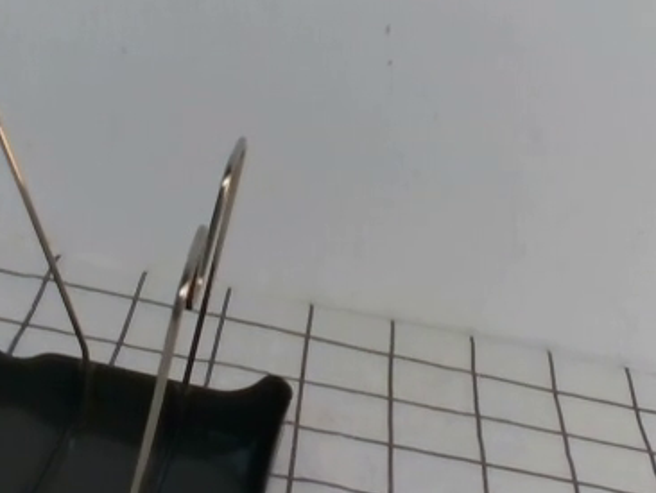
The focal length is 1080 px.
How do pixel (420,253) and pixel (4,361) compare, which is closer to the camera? pixel (4,361)
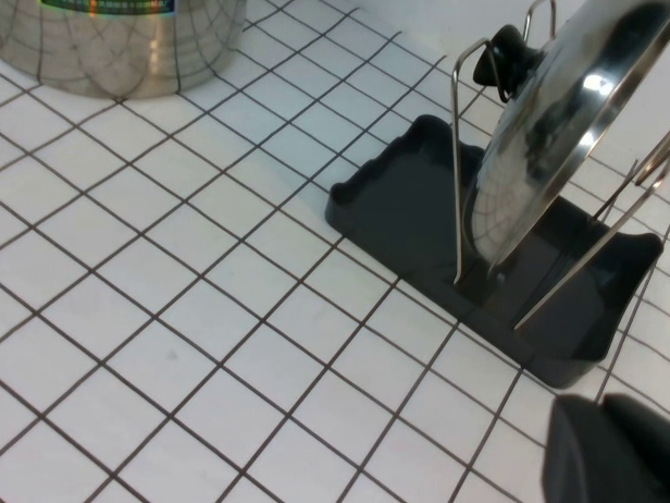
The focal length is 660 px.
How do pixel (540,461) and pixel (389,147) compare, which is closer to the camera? pixel (540,461)
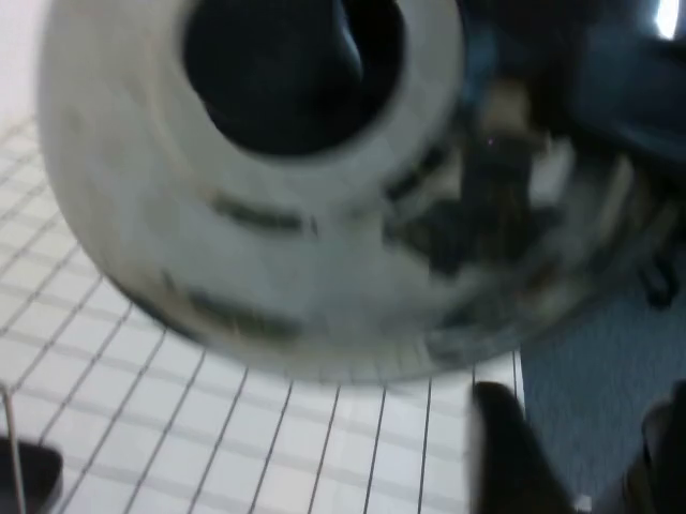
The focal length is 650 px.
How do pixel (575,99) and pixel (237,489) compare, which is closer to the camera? pixel (575,99)
